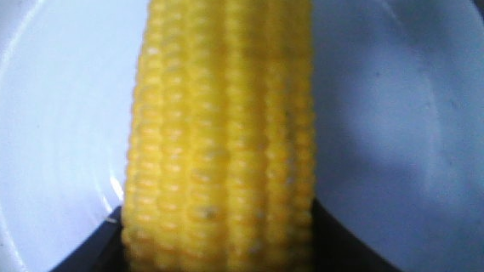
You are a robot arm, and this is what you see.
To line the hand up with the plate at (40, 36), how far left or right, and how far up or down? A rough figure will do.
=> 0.07 metres left, 0.05 metres up
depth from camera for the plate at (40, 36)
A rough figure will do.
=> 0.15 metres
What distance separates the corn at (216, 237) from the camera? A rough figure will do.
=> 0.09 metres
